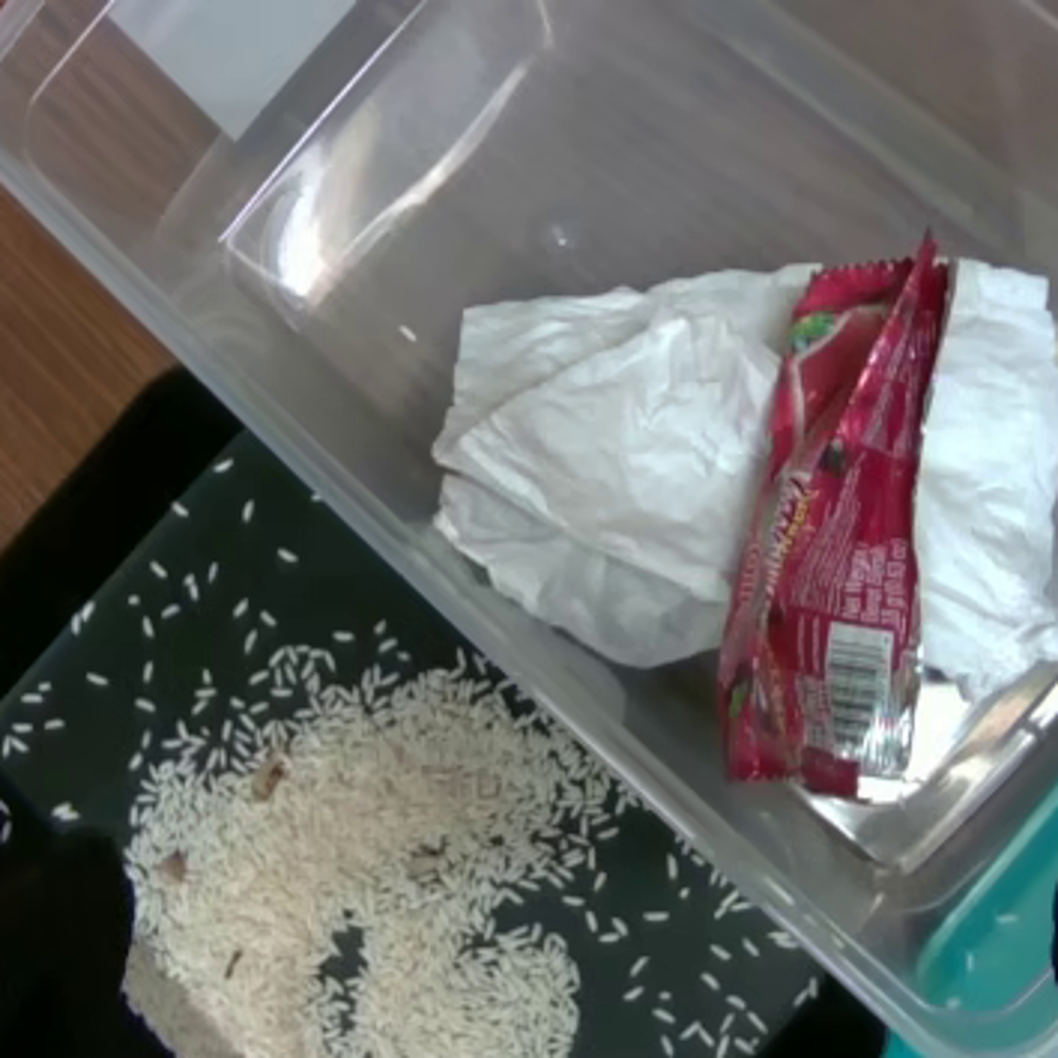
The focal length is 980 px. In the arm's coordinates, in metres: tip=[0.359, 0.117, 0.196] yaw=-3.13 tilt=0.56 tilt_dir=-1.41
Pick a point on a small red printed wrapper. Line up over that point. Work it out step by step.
Small red printed wrapper: pixel (817, 682)
Where the gripper would land: (641, 759)
Error right in the picture ≈ 0.041 m
Error up in the picture ≈ 0.014 m
Picture right, in the arm's axes = (cos(yaw), sin(yaw)) = (cos(-3.13), sin(-3.13)) = (-1.000, -0.012)
Picture up, in the arm's axes = (-sin(yaw), cos(yaw)) = (0.012, -1.000)
Move = error right * picture right + error up * picture up = 0.041 * (-1.000, -0.012) + 0.014 * (0.012, -1.000) = (-0.041, -0.014) m
New position = tip + move = (0.359, 0.117) + (-0.041, -0.014) = (0.318, 0.103) m
Distance to move = sqrt((-0.041)^2 + (-0.014)^2) = 0.043 m
Lined up to begin with (within 0.02 m)? 0.043 >= 0.02, so no
